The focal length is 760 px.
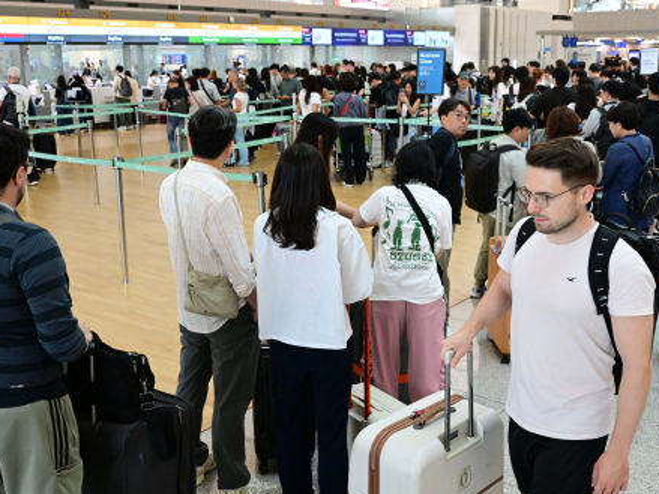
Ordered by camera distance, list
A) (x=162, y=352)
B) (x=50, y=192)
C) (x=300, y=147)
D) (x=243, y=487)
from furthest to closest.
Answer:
(x=50, y=192) > (x=162, y=352) > (x=243, y=487) > (x=300, y=147)

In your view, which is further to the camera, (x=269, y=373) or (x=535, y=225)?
(x=269, y=373)

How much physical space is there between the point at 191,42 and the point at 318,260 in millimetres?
17497

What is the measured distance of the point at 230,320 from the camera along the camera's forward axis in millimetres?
3009

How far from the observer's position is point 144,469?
95.5 inches

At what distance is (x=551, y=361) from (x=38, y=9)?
1573 cm

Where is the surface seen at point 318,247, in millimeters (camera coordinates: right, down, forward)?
(-36, 0, 2656)

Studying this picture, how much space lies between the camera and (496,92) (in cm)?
1296

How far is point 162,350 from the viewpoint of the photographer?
196 inches

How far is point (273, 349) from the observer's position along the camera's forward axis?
2.80 meters

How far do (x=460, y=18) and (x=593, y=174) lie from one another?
26358 millimetres

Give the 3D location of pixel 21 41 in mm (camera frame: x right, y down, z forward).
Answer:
(-6189, -4144, 15731)

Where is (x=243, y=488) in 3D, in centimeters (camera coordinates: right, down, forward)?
(-35, 100, 318)

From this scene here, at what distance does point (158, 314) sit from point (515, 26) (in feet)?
85.3

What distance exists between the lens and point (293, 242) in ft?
8.67

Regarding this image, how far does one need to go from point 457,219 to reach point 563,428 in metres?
2.89

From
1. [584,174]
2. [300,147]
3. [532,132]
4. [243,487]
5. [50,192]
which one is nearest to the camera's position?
[584,174]

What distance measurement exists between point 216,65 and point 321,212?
65.9 feet

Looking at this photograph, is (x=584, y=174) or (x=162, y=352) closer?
(x=584, y=174)

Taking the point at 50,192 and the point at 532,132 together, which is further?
the point at 50,192

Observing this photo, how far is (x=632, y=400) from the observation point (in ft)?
6.22

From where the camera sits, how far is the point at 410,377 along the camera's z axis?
3.46 meters

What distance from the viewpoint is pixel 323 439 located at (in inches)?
111
